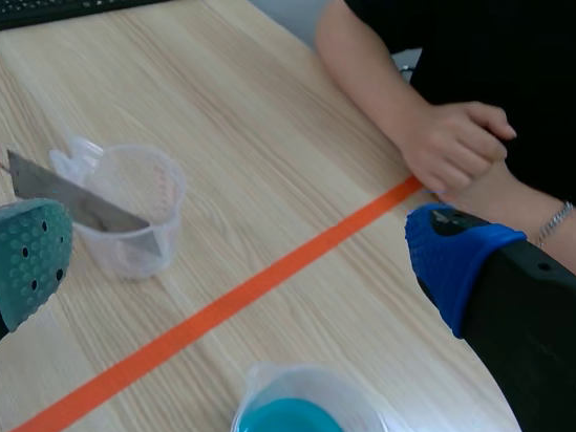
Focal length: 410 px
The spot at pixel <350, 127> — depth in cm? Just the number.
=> 53.7
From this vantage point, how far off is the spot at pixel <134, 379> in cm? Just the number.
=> 31.2
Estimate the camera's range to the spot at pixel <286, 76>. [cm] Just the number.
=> 58.3
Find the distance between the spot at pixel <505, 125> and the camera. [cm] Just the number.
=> 41.9
